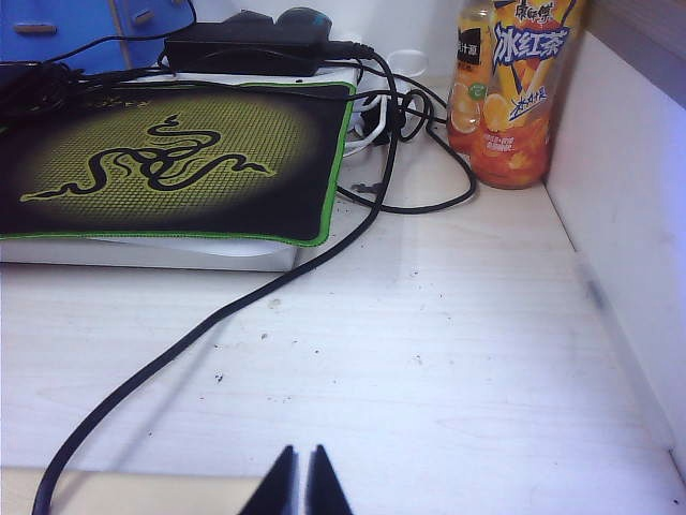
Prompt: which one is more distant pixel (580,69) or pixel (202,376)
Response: pixel (580,69)

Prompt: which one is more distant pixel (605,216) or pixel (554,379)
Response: pixel (605,216)

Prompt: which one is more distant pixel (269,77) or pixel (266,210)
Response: pixel (269,77)

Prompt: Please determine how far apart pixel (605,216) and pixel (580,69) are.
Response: 13.2 cm

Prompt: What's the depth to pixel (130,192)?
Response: 30.9 cm

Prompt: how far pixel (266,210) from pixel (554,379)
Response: 19.1 cm

